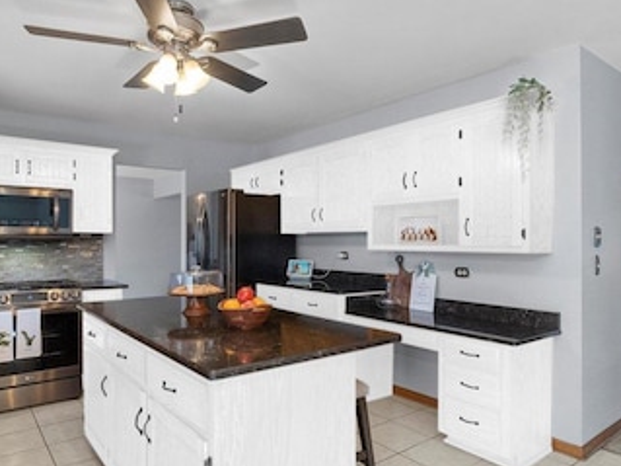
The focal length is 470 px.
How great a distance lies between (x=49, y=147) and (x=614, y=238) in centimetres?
439

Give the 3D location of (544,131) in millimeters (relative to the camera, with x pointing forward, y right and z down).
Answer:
(2951, 1380, -601)

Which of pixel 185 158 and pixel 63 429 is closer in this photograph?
pixel 63 429

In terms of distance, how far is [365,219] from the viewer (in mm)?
3909

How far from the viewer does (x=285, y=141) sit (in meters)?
5.47

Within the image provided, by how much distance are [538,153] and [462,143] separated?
0.45 m

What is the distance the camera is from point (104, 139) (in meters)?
4.57

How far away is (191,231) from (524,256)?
10.3 ft

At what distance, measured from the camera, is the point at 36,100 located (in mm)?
3763

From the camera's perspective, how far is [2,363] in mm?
3398

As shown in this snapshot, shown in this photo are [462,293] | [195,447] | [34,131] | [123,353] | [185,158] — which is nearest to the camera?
[195,447]

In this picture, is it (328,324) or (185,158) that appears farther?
(185,158)

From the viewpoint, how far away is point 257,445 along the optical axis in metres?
1.55

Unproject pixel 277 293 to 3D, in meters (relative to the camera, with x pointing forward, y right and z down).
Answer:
(4.57, -0.35, 0.60)

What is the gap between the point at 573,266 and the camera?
298cm

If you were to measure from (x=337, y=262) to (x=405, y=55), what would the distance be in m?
2.24

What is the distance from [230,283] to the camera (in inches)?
176

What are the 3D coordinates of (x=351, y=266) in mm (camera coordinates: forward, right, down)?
(4631, 372, 331)

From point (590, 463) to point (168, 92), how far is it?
3785 mm

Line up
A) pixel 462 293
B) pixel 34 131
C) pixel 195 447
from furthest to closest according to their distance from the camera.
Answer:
1. pixel 34 131
2. pixel 462 293
3. pixel 195 447

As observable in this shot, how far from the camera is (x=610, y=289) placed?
325 centimetres

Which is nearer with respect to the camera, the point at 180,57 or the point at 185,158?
the point at 180,57

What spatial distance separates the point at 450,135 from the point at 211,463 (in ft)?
8.47
